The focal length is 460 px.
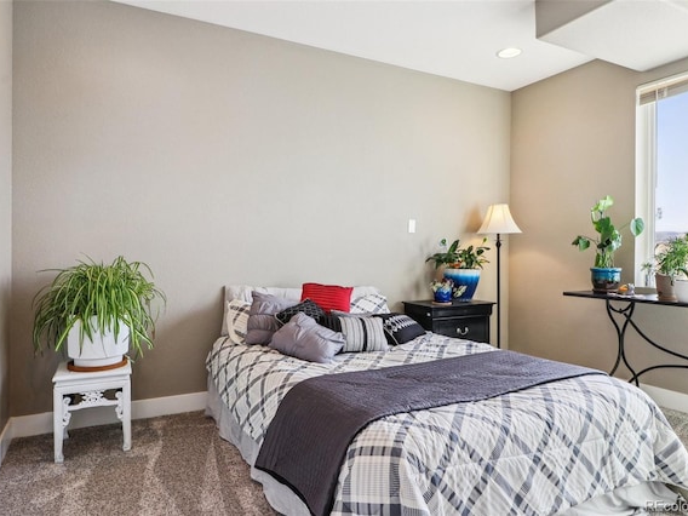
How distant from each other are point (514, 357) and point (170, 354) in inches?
83.4

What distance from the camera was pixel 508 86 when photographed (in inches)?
170

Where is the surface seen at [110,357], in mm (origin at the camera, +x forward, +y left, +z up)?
(2455, 1253, -537)

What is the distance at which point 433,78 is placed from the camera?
403cm

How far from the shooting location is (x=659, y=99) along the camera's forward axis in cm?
340

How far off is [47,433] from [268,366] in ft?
4.90

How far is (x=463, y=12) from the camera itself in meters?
2.96

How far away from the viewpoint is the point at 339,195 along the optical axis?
3.61m

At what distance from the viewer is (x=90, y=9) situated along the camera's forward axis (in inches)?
109

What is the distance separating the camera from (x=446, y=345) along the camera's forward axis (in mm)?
2748

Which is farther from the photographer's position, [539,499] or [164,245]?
[164,245]

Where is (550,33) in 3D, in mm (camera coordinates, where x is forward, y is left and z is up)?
(2831, -1254, 1366)

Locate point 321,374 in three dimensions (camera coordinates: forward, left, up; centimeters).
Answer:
(211, 10, -53)

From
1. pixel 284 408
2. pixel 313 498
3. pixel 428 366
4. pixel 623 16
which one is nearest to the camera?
pixel 313 498

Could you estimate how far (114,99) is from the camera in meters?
2.85

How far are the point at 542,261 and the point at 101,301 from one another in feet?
11.6

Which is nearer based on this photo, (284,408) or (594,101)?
(284,408)

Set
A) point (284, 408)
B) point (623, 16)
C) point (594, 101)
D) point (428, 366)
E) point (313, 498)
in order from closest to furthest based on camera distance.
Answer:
point (313, 498) < point (284, 408) < point (428, 366) < point (623, 16) < point (594, 101)

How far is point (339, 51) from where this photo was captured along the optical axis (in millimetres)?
3563

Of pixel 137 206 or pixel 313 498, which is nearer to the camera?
pixel 313 498

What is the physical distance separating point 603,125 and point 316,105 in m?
2.28

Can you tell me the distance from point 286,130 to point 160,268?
1328mm

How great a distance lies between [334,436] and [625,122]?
3.37 m
